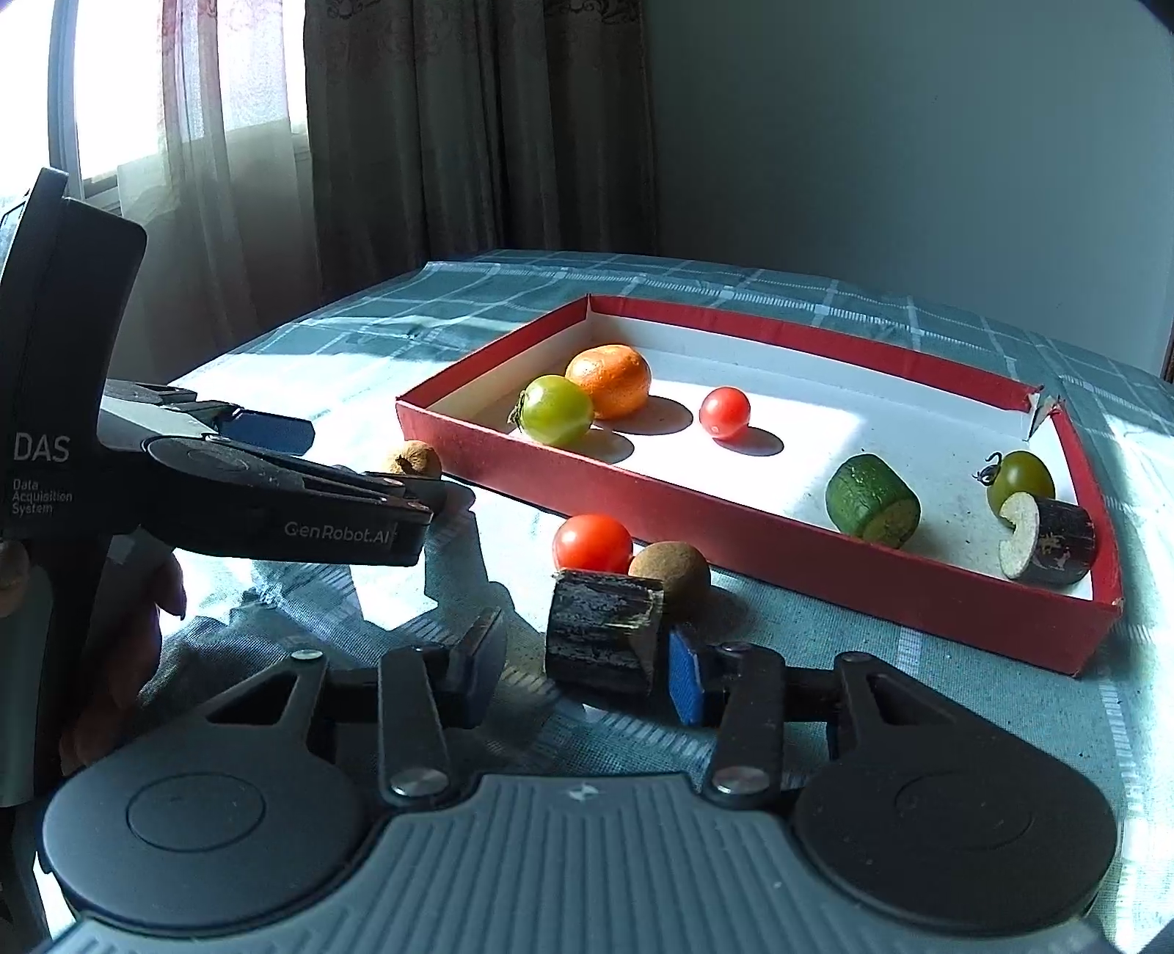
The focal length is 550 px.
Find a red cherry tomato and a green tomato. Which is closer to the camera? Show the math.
Red cherry tomato: at (593, 541), depth ≈ 18.3 cm
Green tomato: at (556, 412), depth ≈ 24.7 cm
Depths: 18.3 < 24.7
Closer to the camera: red cherry tomato
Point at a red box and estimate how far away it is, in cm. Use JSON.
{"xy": [1041, 627], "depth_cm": 12.7}
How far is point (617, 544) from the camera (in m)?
0.184
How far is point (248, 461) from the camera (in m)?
0.126
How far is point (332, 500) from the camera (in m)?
0.125
